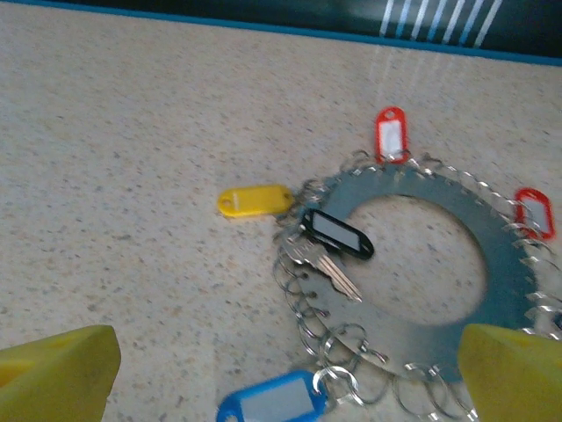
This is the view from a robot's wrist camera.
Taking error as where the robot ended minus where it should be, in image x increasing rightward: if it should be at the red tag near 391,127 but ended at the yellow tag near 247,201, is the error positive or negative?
negative
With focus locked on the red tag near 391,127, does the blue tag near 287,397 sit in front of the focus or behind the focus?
in front of the focus
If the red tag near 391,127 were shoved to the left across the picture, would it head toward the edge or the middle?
the middle
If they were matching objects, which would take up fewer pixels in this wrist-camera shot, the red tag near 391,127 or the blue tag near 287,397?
the red tag
